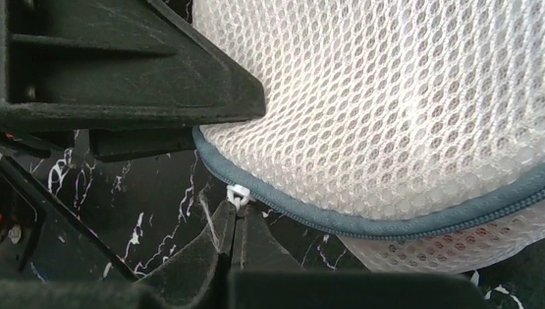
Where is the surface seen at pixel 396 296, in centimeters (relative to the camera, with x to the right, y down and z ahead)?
(0.9, 1.1, 3.3)

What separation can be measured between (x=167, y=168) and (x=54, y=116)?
0.206 meters

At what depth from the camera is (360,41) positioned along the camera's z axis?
12.6 cm

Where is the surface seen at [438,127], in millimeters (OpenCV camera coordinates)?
(42, -7, 109)

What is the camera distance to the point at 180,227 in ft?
1.018

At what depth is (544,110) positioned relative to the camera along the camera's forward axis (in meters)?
0.094

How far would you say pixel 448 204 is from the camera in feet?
0.344

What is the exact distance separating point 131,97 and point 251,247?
6.8 cm

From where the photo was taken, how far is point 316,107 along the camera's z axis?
0.130 metres

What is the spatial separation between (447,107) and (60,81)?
4.51 inches

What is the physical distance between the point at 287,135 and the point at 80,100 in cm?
6.6

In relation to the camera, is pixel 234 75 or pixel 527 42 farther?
pixel 234 75

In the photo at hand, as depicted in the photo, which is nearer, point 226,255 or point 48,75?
point 226,255

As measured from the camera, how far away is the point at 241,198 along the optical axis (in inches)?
5.33

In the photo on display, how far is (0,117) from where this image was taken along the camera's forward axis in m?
0.119

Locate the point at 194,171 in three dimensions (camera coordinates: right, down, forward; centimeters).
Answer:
(-5.7, 1.3, 31.1)

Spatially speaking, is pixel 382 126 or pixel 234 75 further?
pixel 234 75

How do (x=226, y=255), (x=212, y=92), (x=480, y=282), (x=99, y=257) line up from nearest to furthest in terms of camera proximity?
(x=226, y=255) < (x=212, y=92) < (x=480, y=282) < (x=99, y=257)

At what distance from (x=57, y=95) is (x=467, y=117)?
119 mm

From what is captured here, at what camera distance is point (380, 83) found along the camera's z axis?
0.121 metres

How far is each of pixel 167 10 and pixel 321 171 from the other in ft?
0.241

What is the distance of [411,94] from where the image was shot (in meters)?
0.115

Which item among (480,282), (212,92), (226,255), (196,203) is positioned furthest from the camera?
(196,203)
